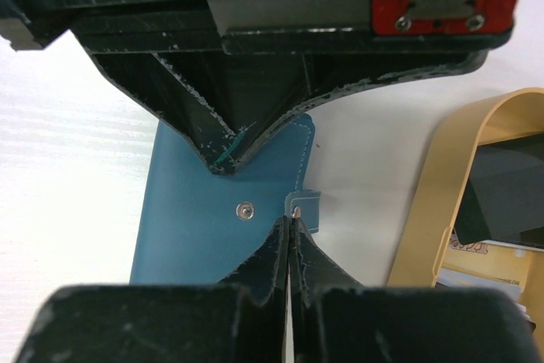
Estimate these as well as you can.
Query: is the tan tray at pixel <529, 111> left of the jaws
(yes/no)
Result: no
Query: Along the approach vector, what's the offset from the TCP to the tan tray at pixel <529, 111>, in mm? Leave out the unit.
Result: 73
